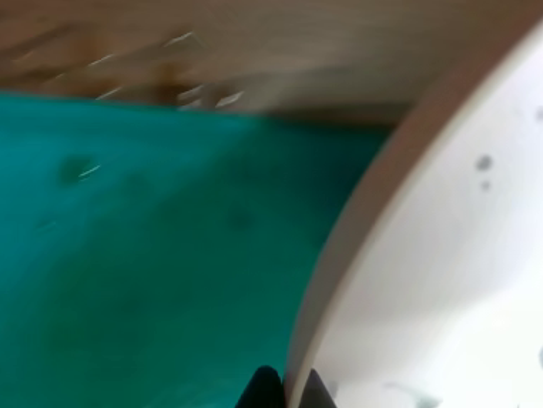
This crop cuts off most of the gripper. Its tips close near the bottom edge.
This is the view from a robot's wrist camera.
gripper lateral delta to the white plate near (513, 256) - right 0.050 m
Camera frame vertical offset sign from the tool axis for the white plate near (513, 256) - up
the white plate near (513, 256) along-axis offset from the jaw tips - 0.015 m
